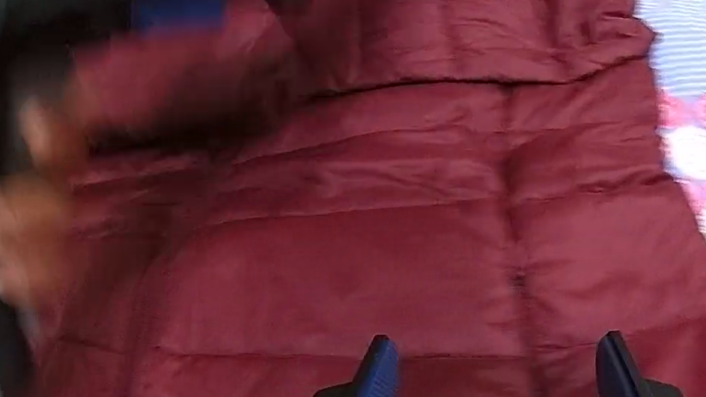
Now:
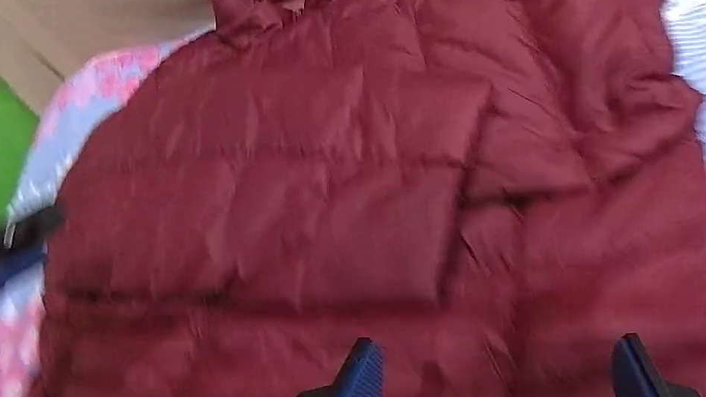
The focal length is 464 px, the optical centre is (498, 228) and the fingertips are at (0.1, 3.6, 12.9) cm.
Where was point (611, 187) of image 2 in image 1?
[580, 83]
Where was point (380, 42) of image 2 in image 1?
out of view
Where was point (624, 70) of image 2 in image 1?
[596, 7]
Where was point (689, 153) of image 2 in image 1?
[642, 69]
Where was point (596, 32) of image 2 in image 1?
out of view
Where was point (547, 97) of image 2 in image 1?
[534, 19]
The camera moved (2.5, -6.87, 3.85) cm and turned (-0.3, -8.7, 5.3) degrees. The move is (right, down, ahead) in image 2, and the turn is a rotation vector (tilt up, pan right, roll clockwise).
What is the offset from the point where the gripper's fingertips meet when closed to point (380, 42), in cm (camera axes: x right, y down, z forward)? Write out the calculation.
Match in image 1: out of view, so can't triangulate
Depth ≈ 25.2 cm
Right of the camera ≈ -6.9 cm
Down from the camera ≈ -11.0 cm
From the fingertips = (right, down, depth) - fingertips = (-6.9, -11.0, 25.2) - (0.1, 3.6, 12.9) = (-7.0, -14.6, 12.3) cm
Between the fingers? no
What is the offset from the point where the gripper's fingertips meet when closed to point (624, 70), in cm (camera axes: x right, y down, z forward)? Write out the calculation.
Match in image 1: (596, 7)
Lens distortion: too large to triangulate
Depth ≈ 21.4 cm
Right of the camera ≈ 6.2 cm
Down from the camera ≈ -7.8 cm
From the fingertips = (right, down, depth) - fingertips = (6.2, -7.8, 21.4) - (0.1, 3.6, 12.9) = (6.1, -11.4, 8.5) cm
Between the fingers? no
